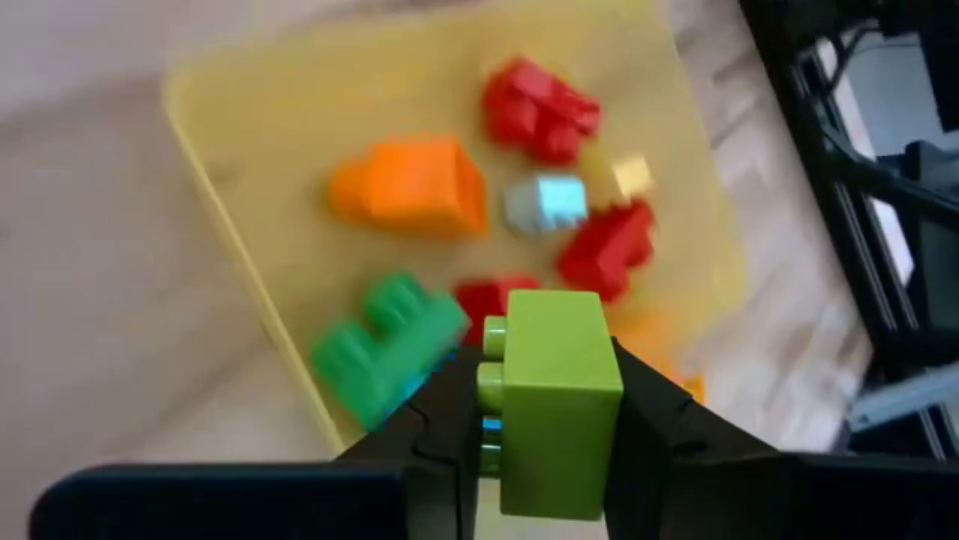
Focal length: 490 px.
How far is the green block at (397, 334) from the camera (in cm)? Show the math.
True size ≈ 5.9 cm
Opposite edges: (337, 397), (437, 294)
Size in pixels = √((437 - 337)² + (397 - 294)²) = 144 px
Distance = focal length × true size / size in pixels = 490 × 5.9 / 144 = 20.1 cm
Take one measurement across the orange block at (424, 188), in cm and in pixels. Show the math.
True size ≈ 6.9 cm
Opposite edges: (329, 195), (483, 184)
Size in pixels = √((483 - 329)² + (195 - 184)²) = 154 px
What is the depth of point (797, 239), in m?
0.469
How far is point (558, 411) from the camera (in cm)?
7.9
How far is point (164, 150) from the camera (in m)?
0.190
